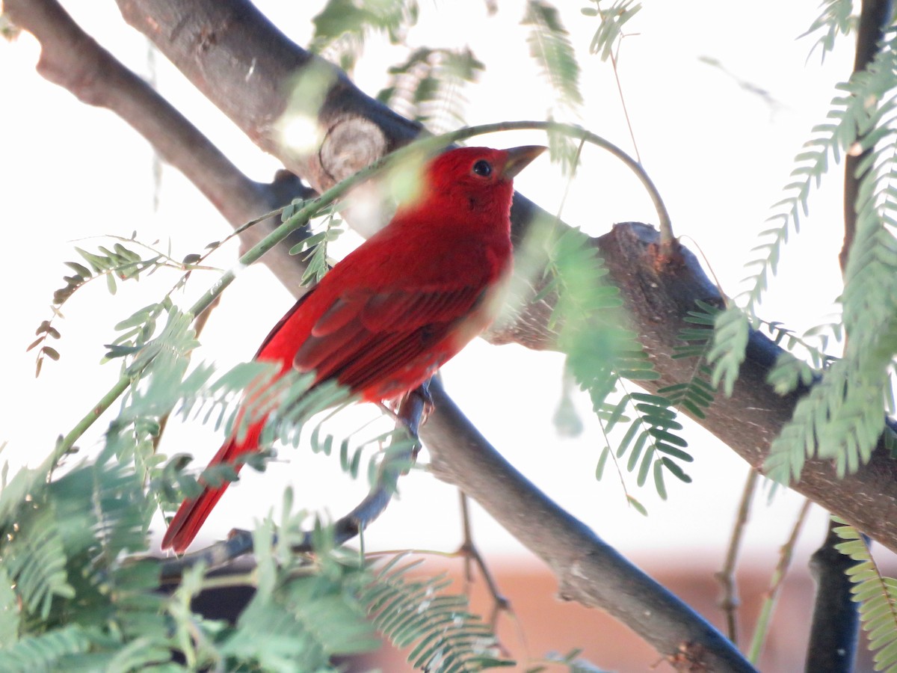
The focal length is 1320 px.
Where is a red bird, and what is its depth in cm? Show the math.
Position in the image: (395, 296)
Edge pixels: (162, 547), (539, 149)
Size in pixels = sqrt((539 - 162)^2 + (547 - 149)^2) = 548 px
True size ≈ 16.5 cm
Distance = focal length * true size / size in pixels = 1320 * 16.5 / 548 = 39.7 cm
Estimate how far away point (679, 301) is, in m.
0.328
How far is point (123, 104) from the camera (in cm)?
42.7
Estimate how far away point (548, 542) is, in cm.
37.2
